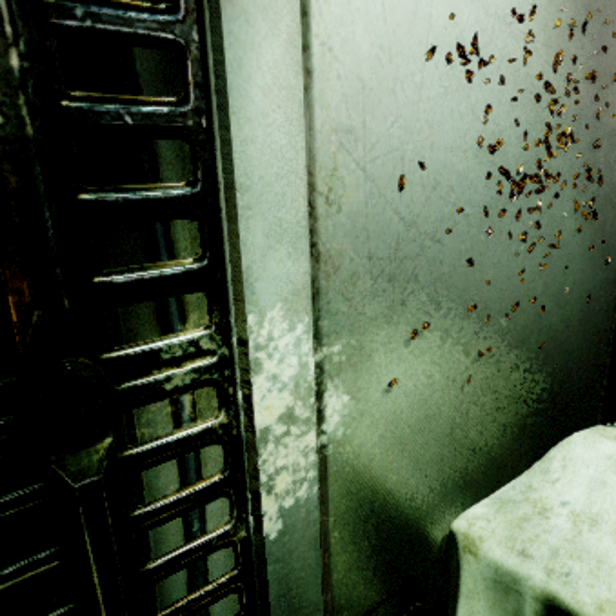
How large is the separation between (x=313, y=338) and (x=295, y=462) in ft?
0.90

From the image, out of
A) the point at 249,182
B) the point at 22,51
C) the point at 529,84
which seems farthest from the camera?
the point at 529,84

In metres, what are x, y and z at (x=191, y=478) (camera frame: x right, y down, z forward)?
(-0.22, 0.33, 1.15)

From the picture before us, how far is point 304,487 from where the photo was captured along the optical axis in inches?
51.1

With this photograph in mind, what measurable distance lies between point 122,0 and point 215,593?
1.09 metres

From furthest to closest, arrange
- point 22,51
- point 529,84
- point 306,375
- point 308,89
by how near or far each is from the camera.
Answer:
point 529,84, point 306,375, point 308,89, point 22,51

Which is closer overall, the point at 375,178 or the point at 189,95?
the point at 189,95

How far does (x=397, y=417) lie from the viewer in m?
1.50

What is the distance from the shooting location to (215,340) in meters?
1.12

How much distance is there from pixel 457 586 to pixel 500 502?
23 centimetres

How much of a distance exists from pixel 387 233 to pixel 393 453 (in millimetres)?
589

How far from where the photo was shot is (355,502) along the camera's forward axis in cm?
146

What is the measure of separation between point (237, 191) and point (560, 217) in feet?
3.92

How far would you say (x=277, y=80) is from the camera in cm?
106

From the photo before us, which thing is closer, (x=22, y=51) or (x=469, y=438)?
(x=22, y=51)

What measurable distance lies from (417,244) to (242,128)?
541mm

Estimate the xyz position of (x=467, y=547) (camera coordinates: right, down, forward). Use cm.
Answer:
(38, 58, 131)

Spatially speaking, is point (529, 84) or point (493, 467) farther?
point (493, 467)

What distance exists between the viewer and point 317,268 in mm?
1232

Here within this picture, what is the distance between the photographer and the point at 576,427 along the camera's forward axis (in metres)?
2.26

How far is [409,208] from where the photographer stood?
1.37 meters

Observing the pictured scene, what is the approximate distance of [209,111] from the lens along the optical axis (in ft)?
3.39

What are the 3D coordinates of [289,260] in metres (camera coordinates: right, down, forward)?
(-0.03, -0.09, 1.15)
